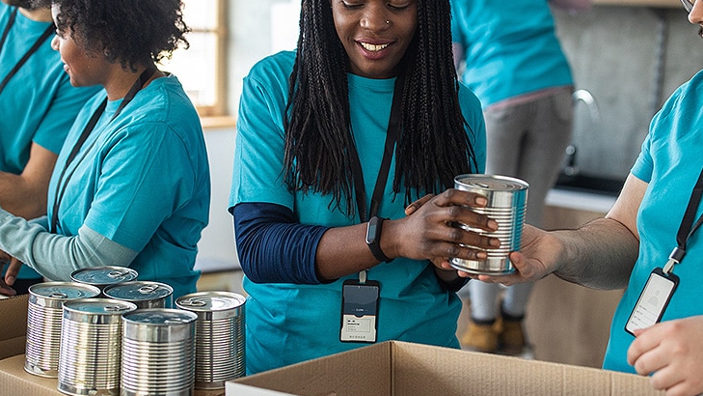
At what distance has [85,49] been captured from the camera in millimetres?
1894

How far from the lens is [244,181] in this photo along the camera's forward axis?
1589 millimetres

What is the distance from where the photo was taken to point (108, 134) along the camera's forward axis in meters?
1.79

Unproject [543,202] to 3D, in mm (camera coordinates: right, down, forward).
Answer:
(821, 19, 4319)

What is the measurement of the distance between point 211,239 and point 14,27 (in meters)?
3.64

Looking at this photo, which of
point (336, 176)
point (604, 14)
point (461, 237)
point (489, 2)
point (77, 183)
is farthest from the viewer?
point (604, 14)

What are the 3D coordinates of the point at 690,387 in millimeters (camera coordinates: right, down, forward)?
(362, 202, 1073)

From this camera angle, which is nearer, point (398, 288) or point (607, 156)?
point (398, 288)

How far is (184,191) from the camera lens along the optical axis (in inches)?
70.3

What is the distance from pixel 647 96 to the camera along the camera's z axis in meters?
5.01

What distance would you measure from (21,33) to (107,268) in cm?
107

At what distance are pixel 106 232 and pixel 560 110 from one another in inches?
114

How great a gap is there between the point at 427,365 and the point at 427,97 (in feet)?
1.60

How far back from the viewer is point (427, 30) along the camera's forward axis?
1584 mm

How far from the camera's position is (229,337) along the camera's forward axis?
1.32m

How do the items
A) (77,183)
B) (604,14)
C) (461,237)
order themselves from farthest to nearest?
(604,14) → (77,183) → (461,237)

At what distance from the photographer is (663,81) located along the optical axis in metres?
4.96

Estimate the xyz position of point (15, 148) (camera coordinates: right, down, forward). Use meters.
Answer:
(-0.76, -0.11, 2.34)

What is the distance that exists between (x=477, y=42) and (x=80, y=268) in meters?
2.79

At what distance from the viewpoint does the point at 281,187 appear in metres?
1.57

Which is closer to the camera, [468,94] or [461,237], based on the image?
[461,237]

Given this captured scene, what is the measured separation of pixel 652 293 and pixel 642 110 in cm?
388

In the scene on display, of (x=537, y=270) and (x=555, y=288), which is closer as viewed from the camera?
(x=537, y=270)
